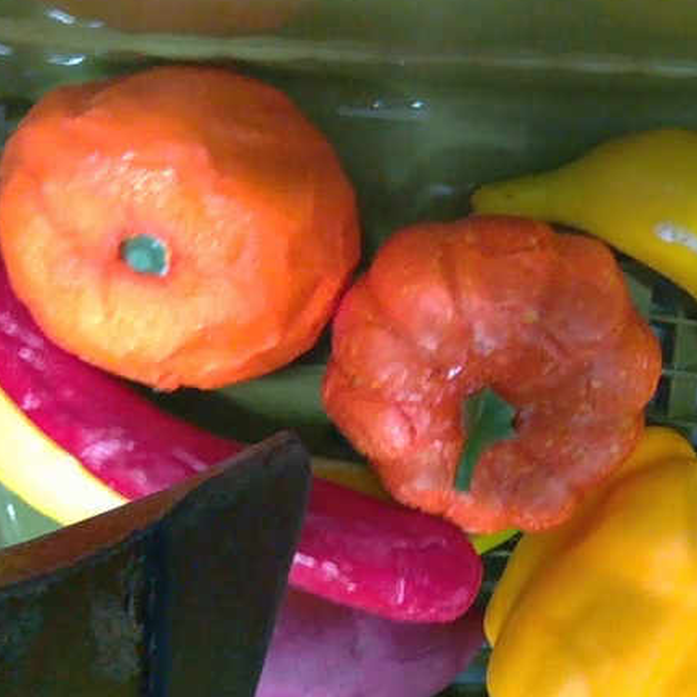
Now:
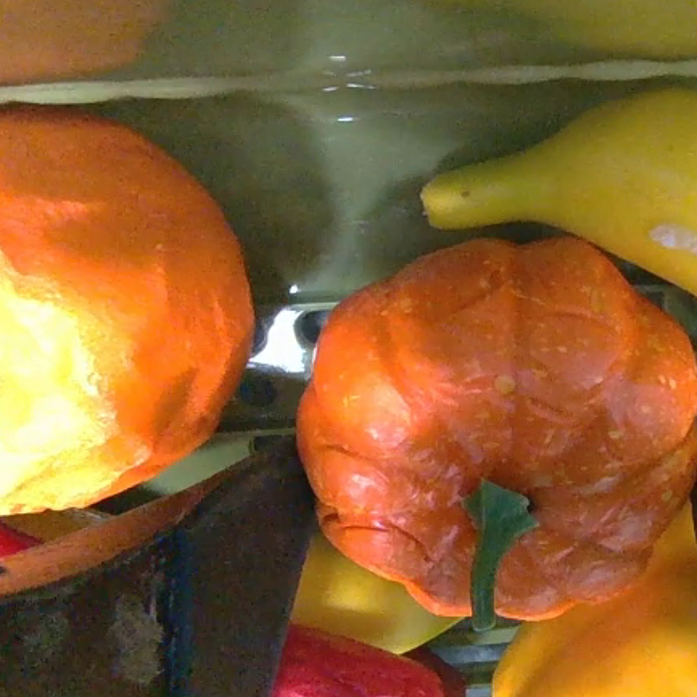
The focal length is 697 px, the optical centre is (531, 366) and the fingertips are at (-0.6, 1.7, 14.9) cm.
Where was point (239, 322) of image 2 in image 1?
[351, 252]
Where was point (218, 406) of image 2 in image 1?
[326, 316]
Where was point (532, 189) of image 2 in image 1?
[560, 195]
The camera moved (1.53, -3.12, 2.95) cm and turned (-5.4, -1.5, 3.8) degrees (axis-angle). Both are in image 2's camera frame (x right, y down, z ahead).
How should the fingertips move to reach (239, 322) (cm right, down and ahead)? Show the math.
In image 1: (351, 252)
Lens distortion: small
With the camera's turn undone = (351, 252) rotated by (5.4, 1.5, -3.8) degrees = (358, 196)
Shift in y = 196 - 322 = -126 px
Pixels from centre = 196 - 366 = -170 px
Depth = (focal length × move down - pixels from centre × move ahead) / shift = (697 × (-3.12) - (-170) × 2.95) / (-126) = (-2174.64 - (-501.5)) / (-126) = -1673.14 / (-126) = 13.3 cm
Right of the camera = (x - centre x) × depth / focal length = (239 - 531) × 13.3 / 697 = -5.6 cm
Down from the camera = (y - centre y) × depth / focal length = (322 - 366) × 13.3 / 697 = -0.8 cm
From the fingertips = (right, down, depth) - fingertips = (-5.6, -0.8, 13.3) - (-0.6, 1.7, 14.9) = (-5.0, -2.5, -1.6) cm
Would the fingertips close on that exact spot? no
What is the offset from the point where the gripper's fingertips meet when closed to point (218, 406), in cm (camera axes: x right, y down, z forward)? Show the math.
In image 1: (326, 316)
Lens distortion: small
With the camera's turn undone = (326, 316) rotated by (5.4, 1.5, -3.8) degrees = (339, 263)
Shift in y = 263 - 406 = -143 px
Pixels from centre = 263 - 366 = -103 px
Depth = (focal length × move down - pixels from centre × move ahead) / shift = (697 × (-3.12) - (-103) × 2.95) / (-143) = (-2174.64 - (-303.85)) / (-143) = -1870.79 / (-143) = 13.1 cm
Right of the camera = (x - centre x) × depth / focal length = (218 - 531) × 13.1 / 697 = -5.9 cm
Down from the camera = (y - centre y) × depth / focal length = (406 - 366) × 13.1 / 697 = 0.8 cm
From the fingertips = (right, down, depth) - fingertips = (-5.9, 0.8, 13.1) - (-0.6, 1.7, 14.9) = (-5.3, -0.9, -1.8) cm
Would the fingertips close on that exact spot? no
